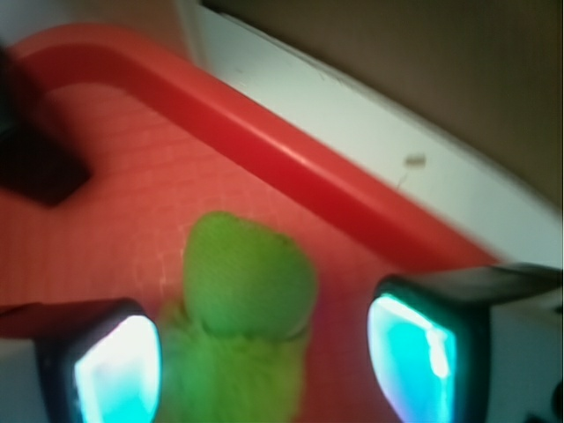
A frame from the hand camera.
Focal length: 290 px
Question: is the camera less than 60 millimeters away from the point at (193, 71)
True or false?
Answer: false

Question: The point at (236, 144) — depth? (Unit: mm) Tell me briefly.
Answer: Estimated at 97 millimeters.

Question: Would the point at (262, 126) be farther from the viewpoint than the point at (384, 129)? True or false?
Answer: false

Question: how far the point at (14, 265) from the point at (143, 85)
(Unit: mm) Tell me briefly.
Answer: My estimate is 78 millimeters.

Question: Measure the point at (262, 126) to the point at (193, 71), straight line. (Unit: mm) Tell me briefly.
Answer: They're about 29 millimeters apart.

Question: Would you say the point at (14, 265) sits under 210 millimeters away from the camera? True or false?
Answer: true

